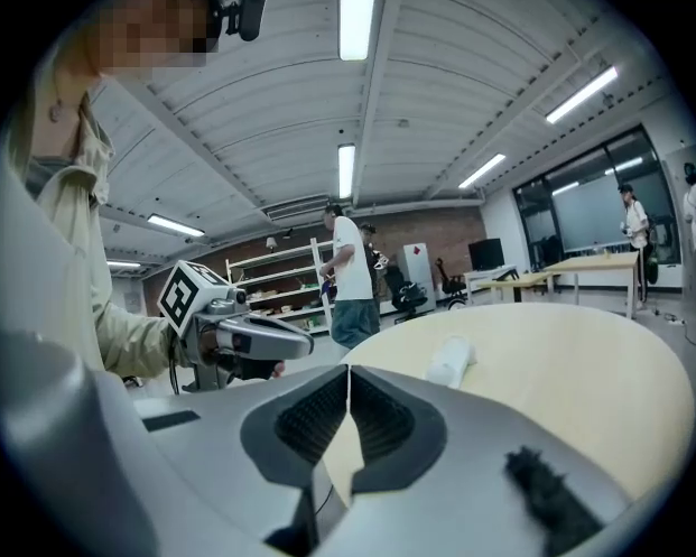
The surface at (378, 184) sits three hundred forty-five centimetres from the camera.
In the real scene, the surface at (378, 184) and the surface at (304, 136) are separated by two hundred seven centimetres, point to point.
The distance from the camera to the surface at (263, 268) is four hundred three centimetres.
Comparing how far the surface at (435, 345) and the surface at (388, 234) are from the camera, the farther is the surface at (388, 234).
In terms of distance to the camera, between the surface at (306, 135) and the surface at (304, 294) the larger belongs to the surface at (304, 294).
Measured in 3D, the distance from the surface at (304, 294) to the surface at (388, 234) is two hundred fifty-seven centimetres.
